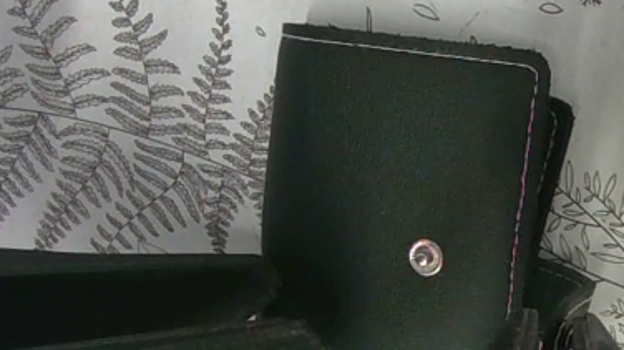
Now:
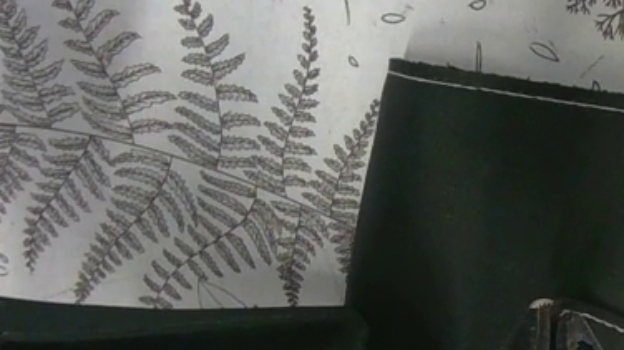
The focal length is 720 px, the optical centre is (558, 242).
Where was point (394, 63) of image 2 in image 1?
[286, 27]
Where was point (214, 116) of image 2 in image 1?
[144, 89]
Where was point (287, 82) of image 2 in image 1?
[205, 53]
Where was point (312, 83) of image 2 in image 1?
[226, 54]
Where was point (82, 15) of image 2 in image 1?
[26, 3]
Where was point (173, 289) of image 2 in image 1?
[116, 250]
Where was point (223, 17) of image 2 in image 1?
out of view
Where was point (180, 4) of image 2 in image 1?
out of view
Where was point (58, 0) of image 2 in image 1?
out of view
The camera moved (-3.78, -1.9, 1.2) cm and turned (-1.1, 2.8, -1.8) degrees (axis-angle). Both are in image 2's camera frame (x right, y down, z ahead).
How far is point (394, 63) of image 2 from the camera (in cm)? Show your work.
Same point in image 1: (286, 27)
Lens distortion: small
With the camera's turn undone = (286, 27) rotated by (1.1, -2.8, 1.8) degrees = (251, -2)
Disparity in x = 251 − 394 = -143 px
Pixels from centre = 251 − 558 = -307 px
Depth = (focal length × move right − pixels from centre × move ahead) ÷ disparity = (720 × (-3.78) − (-307) × 1.2) ÷ (-143) = (-2721.6 − (-368.4)) ÷ (-143) = -2353.2 ÷ (-143) = 16.5 cm
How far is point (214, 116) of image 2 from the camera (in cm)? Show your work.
Same point in image 1: (144, 89)
Lens distortion: small
With the camera's turn undone = (144, 89) rotated by (1.1, -2.8, 1.8) degrees = (99, 56)
Disparity in x = 99 − 214 = -115 px
Pixels from centre = 99 − 558 = -459 px
Depth = (focal length × move right − pixels from centre × move ahead) ÷ disparity = (720 × (-3.78) − (-459) × 1.2) ÷ (-115) = (-2721.6 − (-550.8)) ÷ (-115) = -2170.8 ÷ (-115) = 18.9 cm
